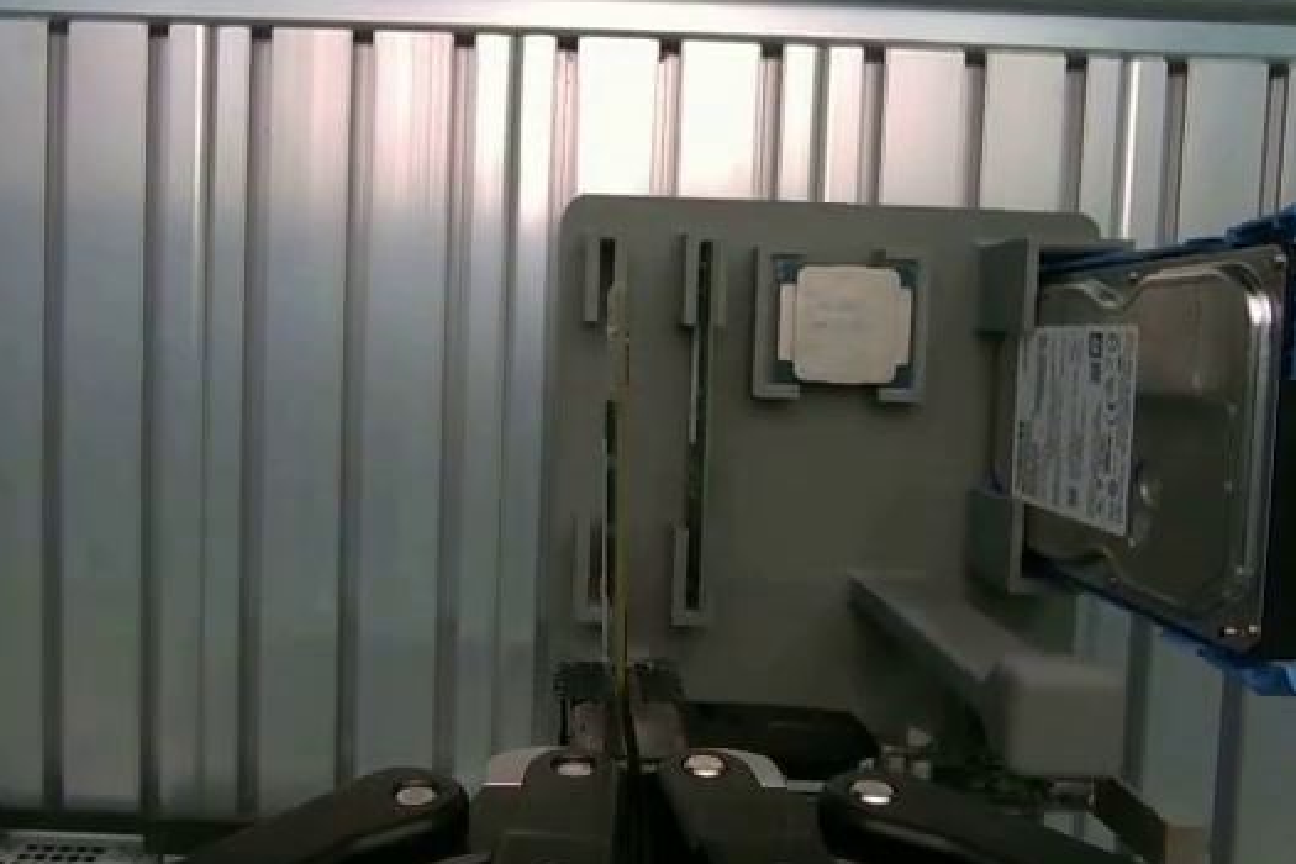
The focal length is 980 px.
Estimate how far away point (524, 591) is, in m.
0.386
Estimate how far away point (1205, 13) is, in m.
0.381
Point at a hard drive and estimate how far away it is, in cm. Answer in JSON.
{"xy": [1166, 452], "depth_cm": 26.3}
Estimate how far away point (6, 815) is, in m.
0.383
